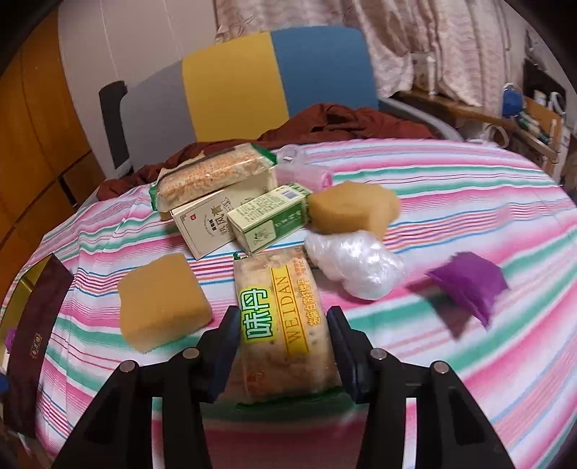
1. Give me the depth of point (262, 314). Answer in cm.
11.7
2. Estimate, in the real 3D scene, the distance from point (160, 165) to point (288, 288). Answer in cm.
53.0
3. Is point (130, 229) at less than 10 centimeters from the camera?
No.
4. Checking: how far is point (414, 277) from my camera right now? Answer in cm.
14.1
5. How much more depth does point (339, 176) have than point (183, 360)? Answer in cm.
18.0
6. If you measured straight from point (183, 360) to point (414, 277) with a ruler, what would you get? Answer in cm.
15.3
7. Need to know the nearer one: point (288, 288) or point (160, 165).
point (288, 288)
